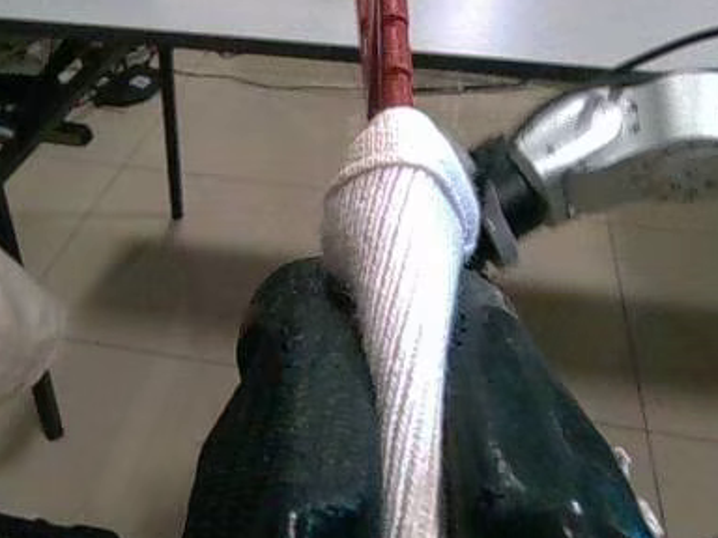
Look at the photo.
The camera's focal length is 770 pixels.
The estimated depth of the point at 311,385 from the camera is 6.5 cm.
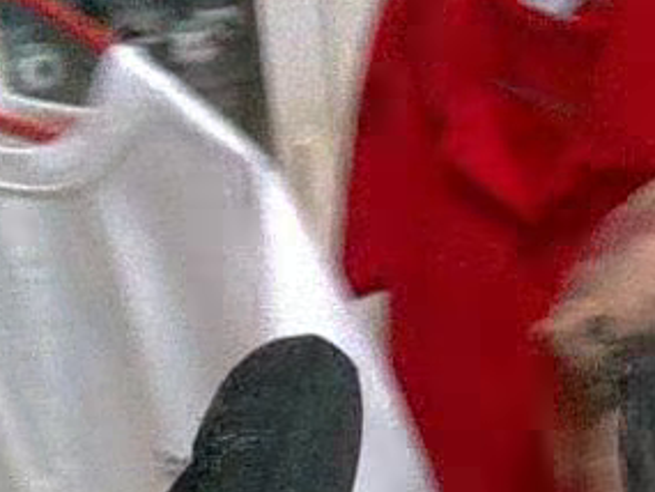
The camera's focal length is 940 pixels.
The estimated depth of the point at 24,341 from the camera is 44.9 cm.
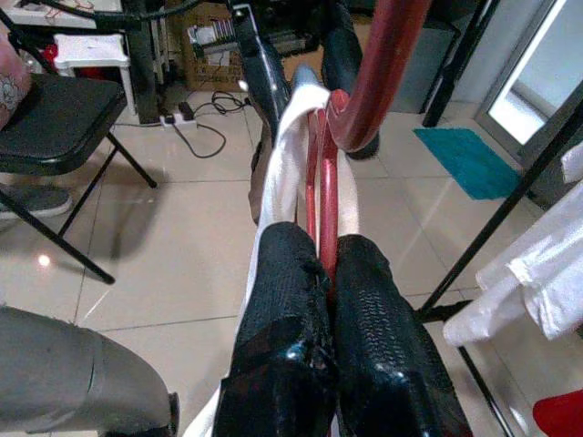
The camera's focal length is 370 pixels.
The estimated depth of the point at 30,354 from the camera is 27.7 cm.
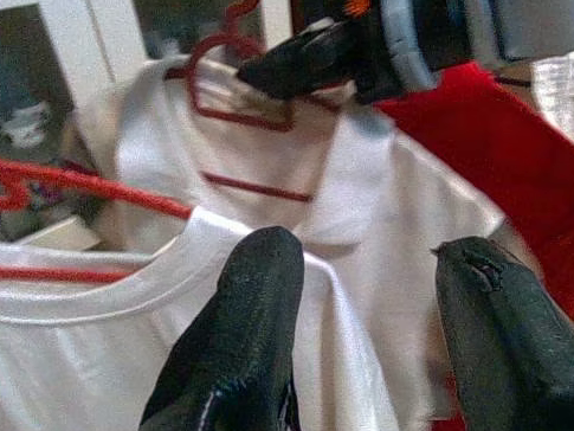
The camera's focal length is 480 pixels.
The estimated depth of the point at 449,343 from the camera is 9.1 cm.
